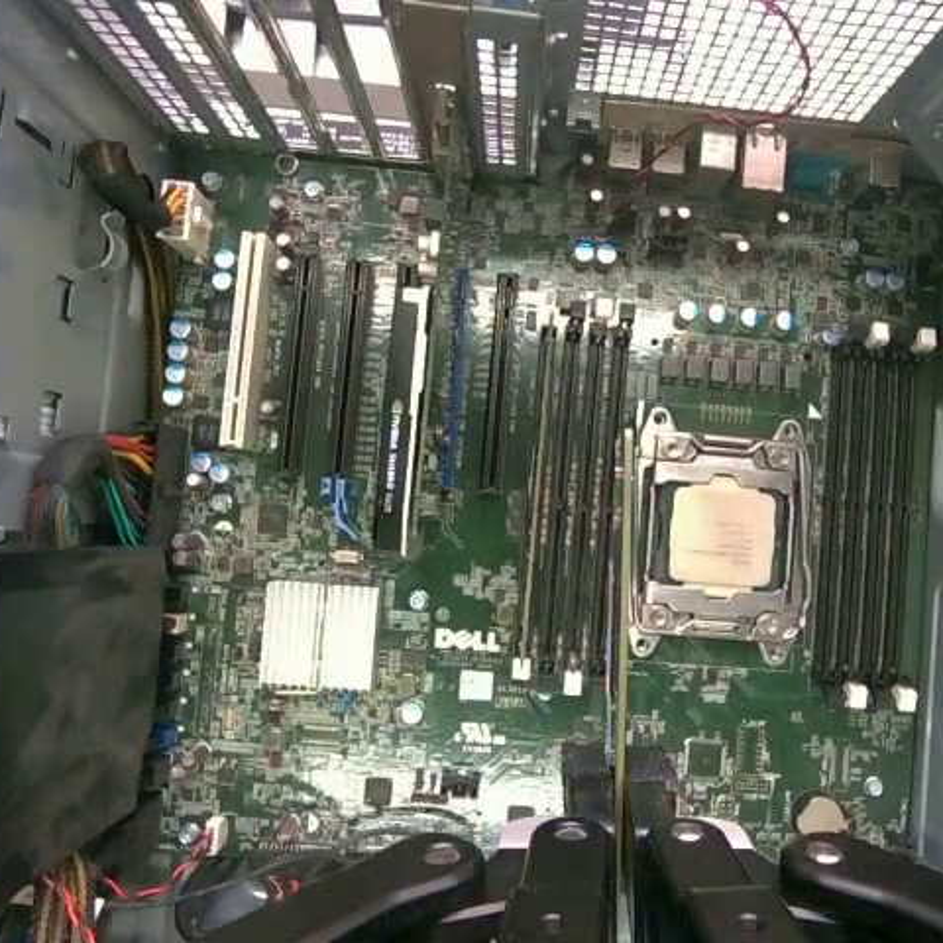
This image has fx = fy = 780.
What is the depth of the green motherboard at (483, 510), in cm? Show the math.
Real span ≈ 26.5 cm
Opposite edges: (188, 499), (828, 523)
Span in the image = √((828 − 188)² + (523 − 499)²) = 640 px
Depth = focal length × real span ÷ span in the image = 780 × 26.5 ÷ 640 = 32.3 cm
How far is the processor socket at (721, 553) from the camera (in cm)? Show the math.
Real span ≈ 8.3 cm
Opposite edges: (719, 638), (724, 437)
Span in the image = √((724 − 719)² + (638 − 437)²) = 201 px
Depth = focal length × real span ÷ span in the image = 780 × 8.3 ÷ 201 = 32.2 cm
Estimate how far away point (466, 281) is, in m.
0.319
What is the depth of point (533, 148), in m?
0.301
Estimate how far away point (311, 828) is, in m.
0.311
